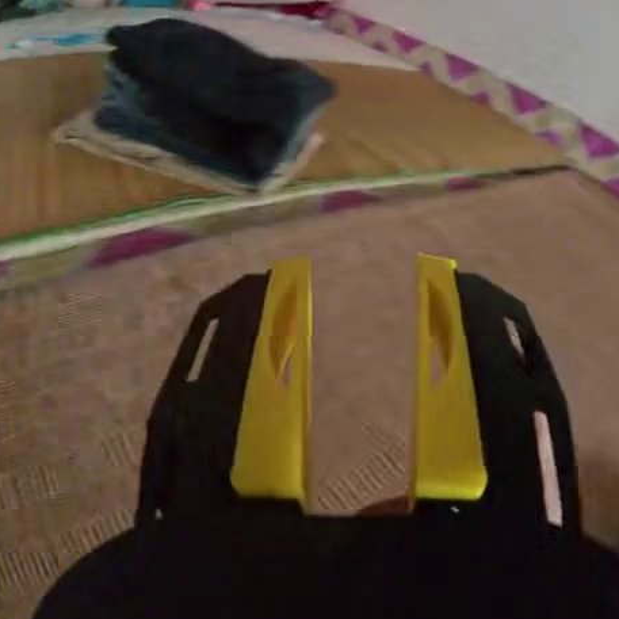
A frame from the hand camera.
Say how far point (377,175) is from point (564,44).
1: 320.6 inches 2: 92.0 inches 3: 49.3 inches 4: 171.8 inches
3
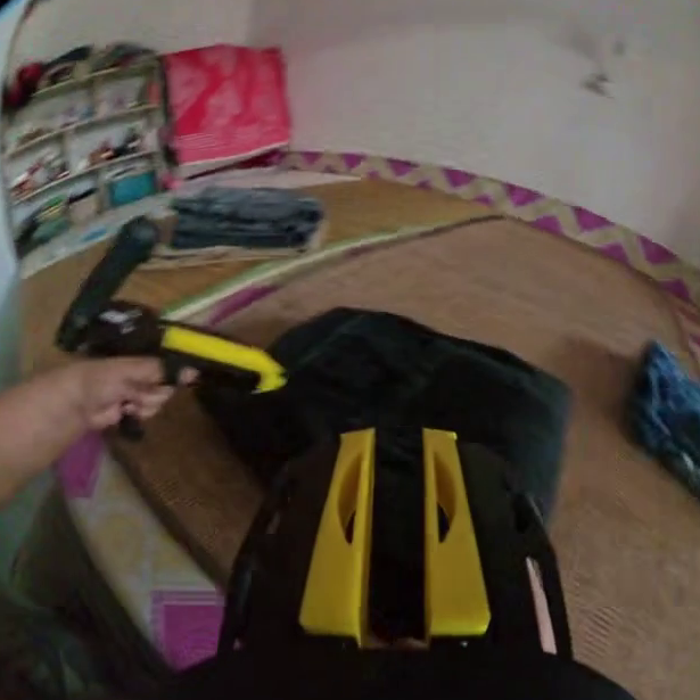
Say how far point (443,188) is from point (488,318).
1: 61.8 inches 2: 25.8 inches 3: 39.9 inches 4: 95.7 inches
1
